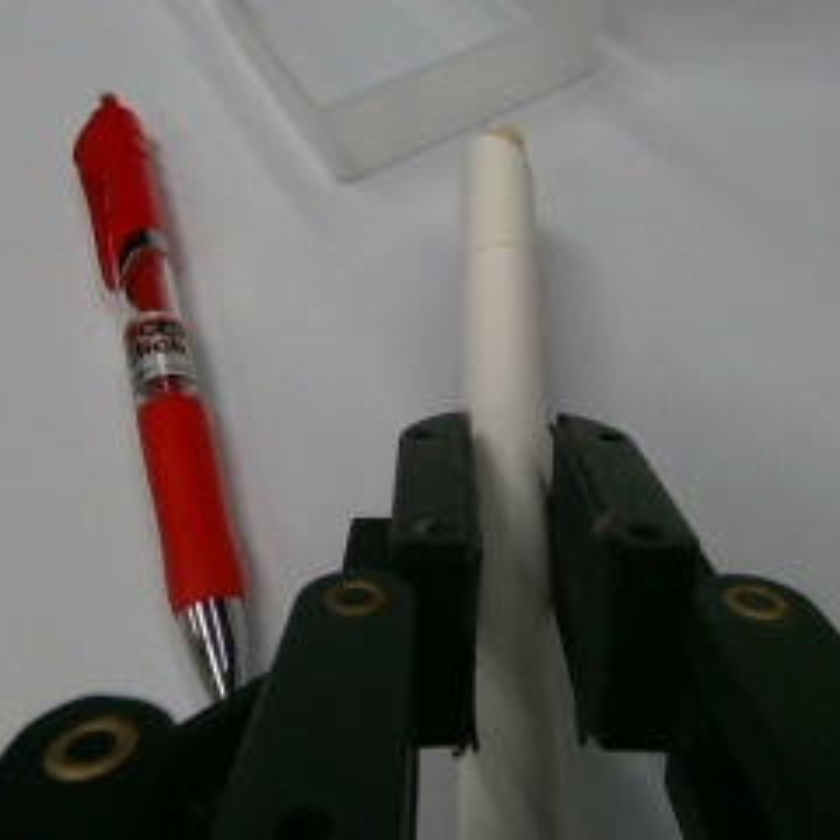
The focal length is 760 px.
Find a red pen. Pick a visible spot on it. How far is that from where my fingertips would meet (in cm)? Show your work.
Where the fingertips would meet: at (493, 464), depth ≈ 11.2 cm
Red pen: at (110, 155), depth ≈ 16.6 cm
Ahead = object depth - fingertip depth = 16.6 - 11.2 = 5.4 cm
Right of the fingertips ≈ -8.0 cm
Down from the fingertips ≈ -6.5 cm
Straight-line distance = √(ahead² + right² + down²) = √(5.4² + (-8.0)² + (-6.5)²) = 11.6 cm
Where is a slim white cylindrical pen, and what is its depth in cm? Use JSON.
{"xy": [512, 796], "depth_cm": 7.6}
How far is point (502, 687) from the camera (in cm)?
8.1
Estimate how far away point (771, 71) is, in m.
0.17
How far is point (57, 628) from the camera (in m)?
0.12
